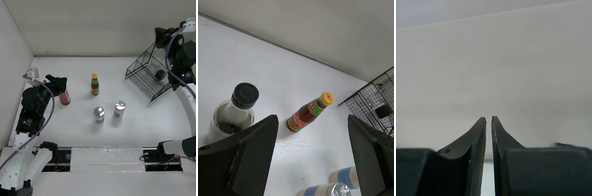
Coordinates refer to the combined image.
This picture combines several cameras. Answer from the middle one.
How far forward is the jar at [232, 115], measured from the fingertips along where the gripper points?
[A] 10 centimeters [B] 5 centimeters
B
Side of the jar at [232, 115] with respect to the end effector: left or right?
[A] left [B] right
A
